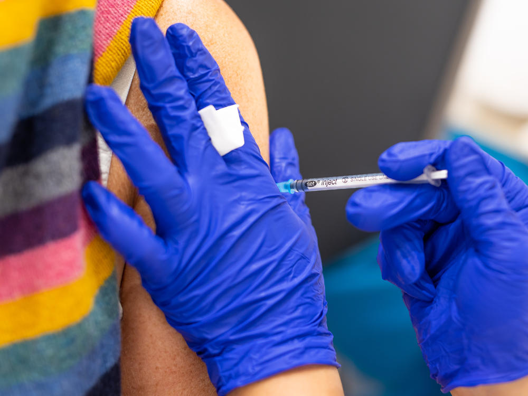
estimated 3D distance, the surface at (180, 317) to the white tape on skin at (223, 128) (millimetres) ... 97
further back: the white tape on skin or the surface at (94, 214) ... white tape on skin
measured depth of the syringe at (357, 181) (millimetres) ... 291
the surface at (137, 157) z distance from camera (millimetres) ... 252
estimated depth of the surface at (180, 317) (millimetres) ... 276
